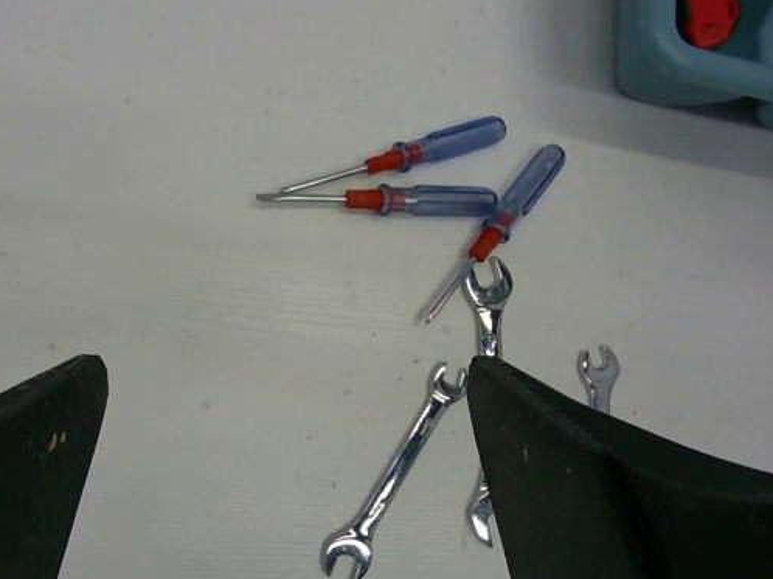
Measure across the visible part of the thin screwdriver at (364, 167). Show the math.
Physical size ≈ 15.8 cm
Edge pixels: (280, 193), (504, 126)
Size in pixels = √((504 − 280)² + (193 − 126)²) = 234 px
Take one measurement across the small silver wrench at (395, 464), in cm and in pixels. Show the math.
Physical size ≈ 12.0 cm
Edge pixels: (347, 553), (443, 379)
Size in pixels = √((443 − 347)² + (553 − 379)²) = 199 px
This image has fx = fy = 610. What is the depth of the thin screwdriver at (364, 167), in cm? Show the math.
Depth = focal length × physical size ÷ size in pixels = 610 × 15.8 ÷ 234 = 41.2 cm
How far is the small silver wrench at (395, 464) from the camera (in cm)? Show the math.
Depth = focal length × physical size ÷ size in pixels = 610 × 12.0 ÷ 199 = 36.8 cm
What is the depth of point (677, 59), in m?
0.347
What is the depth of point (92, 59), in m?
0.362
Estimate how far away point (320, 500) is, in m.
0.361
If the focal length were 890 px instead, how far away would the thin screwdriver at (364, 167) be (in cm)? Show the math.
Depth = focal length × physical size ÷ size in pixels = 890 × 15.8 ÷ 234 = 60.1 cm
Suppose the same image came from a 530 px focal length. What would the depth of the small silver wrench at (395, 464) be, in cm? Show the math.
Depth = focal length × physical size ÷ size in pixels = 530 × 12.0 ÷ 199 = 32.0 cm
